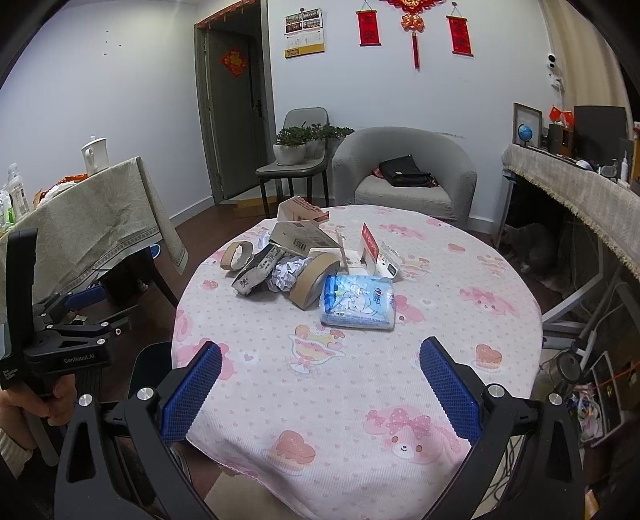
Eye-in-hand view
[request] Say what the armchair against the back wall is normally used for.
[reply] Sitting on
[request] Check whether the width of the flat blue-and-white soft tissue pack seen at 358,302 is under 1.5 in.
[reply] No
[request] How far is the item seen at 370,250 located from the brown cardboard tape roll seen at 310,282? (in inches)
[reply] 3.5 in
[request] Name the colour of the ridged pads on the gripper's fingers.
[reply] The ridged pads are blue.
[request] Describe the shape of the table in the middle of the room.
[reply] The table is round.
